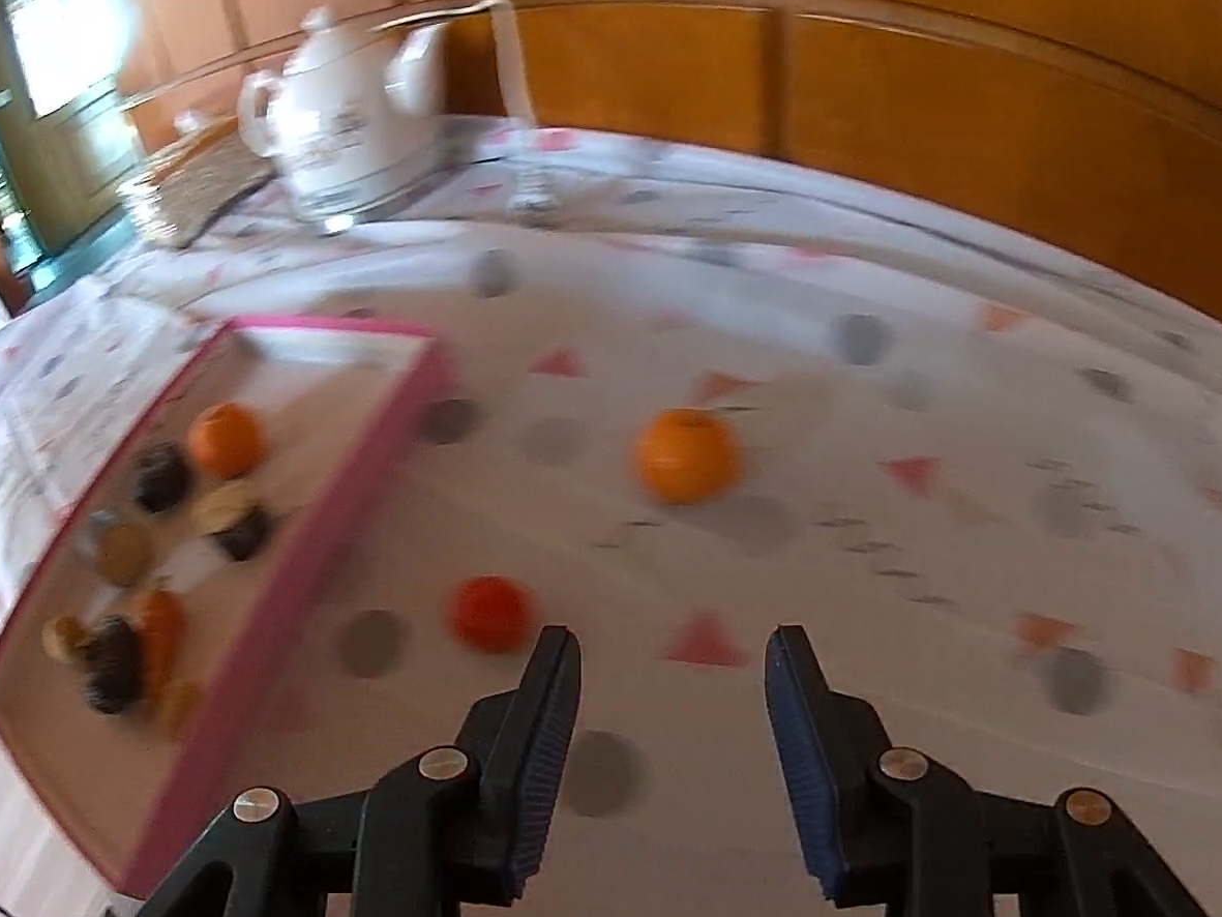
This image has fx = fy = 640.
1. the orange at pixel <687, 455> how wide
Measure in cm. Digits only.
5
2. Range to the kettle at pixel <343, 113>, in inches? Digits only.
16
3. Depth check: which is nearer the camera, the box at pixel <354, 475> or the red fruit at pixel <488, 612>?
red fruit
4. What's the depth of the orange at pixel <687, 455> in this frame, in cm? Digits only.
26
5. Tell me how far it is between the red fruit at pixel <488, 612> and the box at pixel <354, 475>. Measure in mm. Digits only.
95
